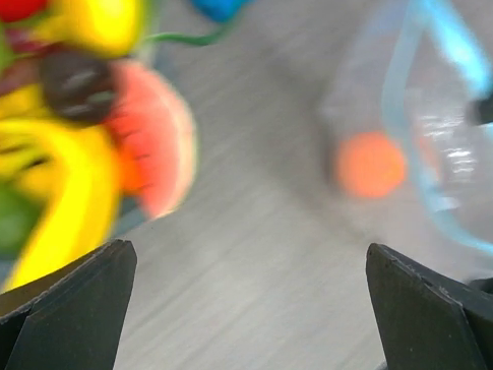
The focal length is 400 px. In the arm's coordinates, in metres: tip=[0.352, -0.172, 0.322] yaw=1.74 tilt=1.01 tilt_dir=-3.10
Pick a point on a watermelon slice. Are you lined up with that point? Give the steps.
Watermelon slice: at (149, 121)
Going straight down, the gripper lands at: (197, 247)
Offset right in the image ≈ -0.048 m
Offset up in the image ≈ 0.106 m
Image right, in the arm's axes = (cos(yaw), sin(yaw)) = (cos(1.74), sin(1.74)) = (-0.168, 0.986)
Image up, in the arm's axes = (-sin(yaw), cos(yaw)) = (-0.986, -0.168)
Move = offset right × image right + offset up × image up = -0.048 × (-0.168, 0.986) + 0.106 × (-0.986, -0.168) = (-0.096, -0.065) m
New position = tip + move = (0.352, -0.172) + (-0.096, -0.065) = (0.256, -0.237) m
Length of the move = √((-0.096)² + (-0.065)²) = 0.116 m
Lined up (within 0.02 m)? 0.116 ≥ 0.02, so no
